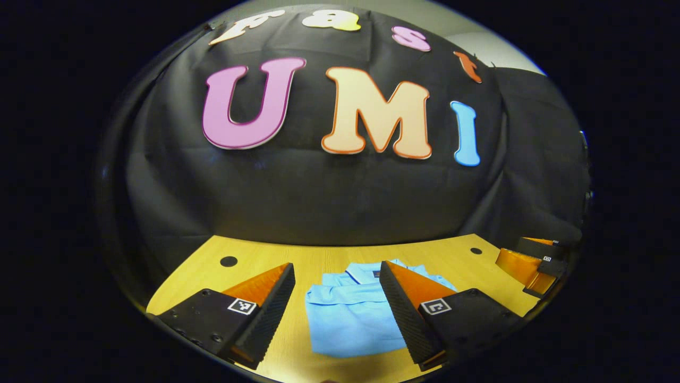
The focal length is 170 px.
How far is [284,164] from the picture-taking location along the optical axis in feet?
1.309

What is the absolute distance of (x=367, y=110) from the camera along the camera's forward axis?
1.287 ft

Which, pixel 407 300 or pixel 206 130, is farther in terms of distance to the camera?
pixel 206 130

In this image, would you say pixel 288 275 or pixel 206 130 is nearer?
pixel 288 275

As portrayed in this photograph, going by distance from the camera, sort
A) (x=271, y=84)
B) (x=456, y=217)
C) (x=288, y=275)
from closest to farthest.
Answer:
(x=288, y=275) → (x=271, y=84) → (x=456, y=217)

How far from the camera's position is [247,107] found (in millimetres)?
344

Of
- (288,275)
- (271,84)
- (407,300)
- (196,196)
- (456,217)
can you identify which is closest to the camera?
(407,300)

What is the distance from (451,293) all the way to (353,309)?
257 millimetres

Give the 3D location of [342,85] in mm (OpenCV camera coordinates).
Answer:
(7, -329, 368)

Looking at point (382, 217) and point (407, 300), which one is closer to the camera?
point (407, 300)

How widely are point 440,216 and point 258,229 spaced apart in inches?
23.34

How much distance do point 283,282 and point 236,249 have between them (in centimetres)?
40.7

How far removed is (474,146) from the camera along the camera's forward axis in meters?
0.470

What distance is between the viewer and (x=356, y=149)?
0.414 meters

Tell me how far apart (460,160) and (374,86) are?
0.399 m

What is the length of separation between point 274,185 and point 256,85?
32.5 cm

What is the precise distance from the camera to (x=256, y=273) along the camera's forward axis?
329 millimetres

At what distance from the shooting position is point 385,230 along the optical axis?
19.85 inches

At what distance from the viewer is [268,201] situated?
1.381ft

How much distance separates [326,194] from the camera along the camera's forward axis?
44.0cm

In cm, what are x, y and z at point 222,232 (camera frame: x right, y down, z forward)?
(-36.9, 13.7, 43.1)

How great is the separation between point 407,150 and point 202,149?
1.905 ft

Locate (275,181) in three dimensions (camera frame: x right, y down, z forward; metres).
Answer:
(-0.162, -0.035, 0.408)
